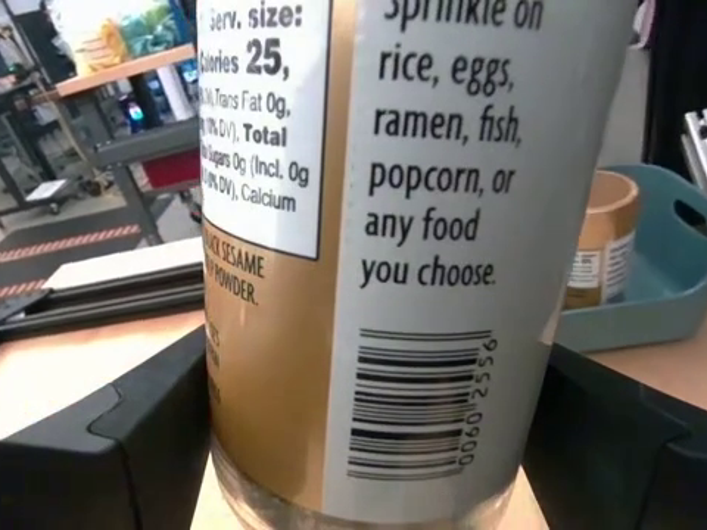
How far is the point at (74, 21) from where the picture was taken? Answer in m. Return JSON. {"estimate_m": 1.856}
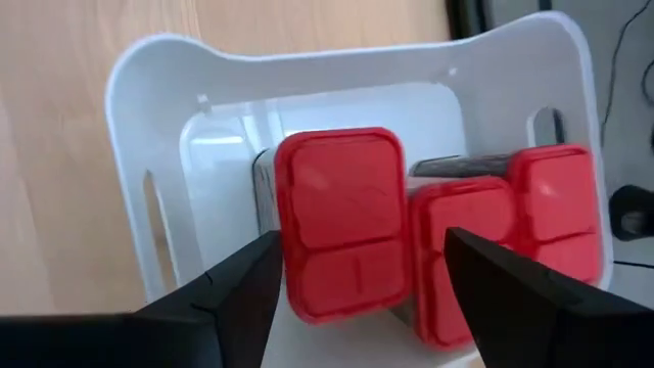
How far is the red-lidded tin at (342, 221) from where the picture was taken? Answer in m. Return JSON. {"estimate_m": 0.108}
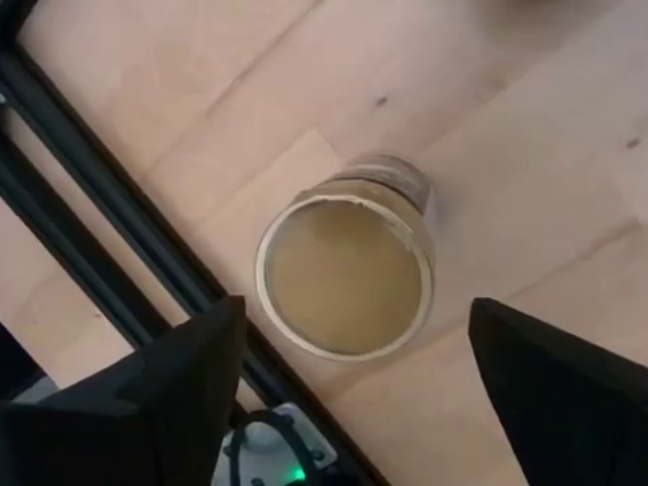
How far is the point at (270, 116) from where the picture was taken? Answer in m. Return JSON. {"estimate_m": 0.242}
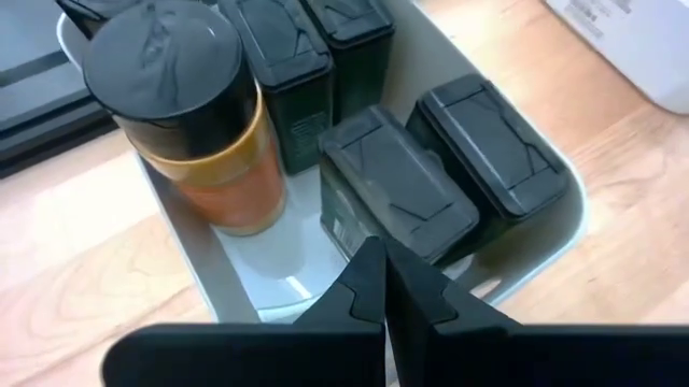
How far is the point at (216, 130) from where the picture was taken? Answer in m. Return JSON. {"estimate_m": 0.103}
